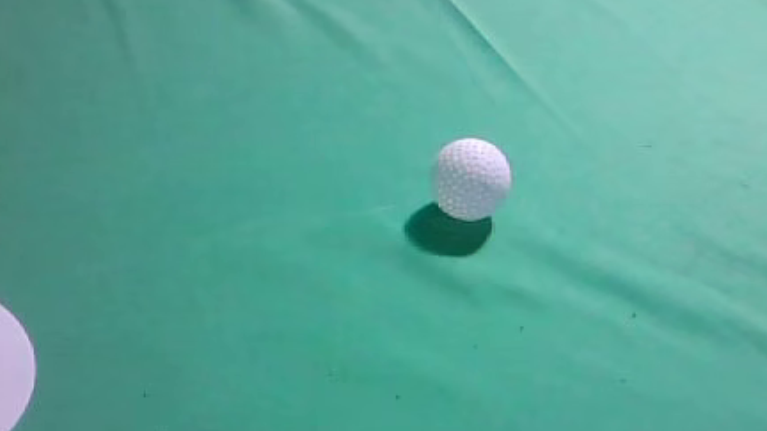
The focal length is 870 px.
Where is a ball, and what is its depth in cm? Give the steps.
Position in the image: (471, 172)
Edge pixels: (473, 139), (473, 220)
Size in the image = 220 − 139 = 81 px
Real size ≈ 3.9 cm
Depth = focal length × real size / size in the image = 870 × 3.9 / 81 = 41.9 cm
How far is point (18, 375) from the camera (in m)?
0.346
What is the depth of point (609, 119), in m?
0.514
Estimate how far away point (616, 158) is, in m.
0.484
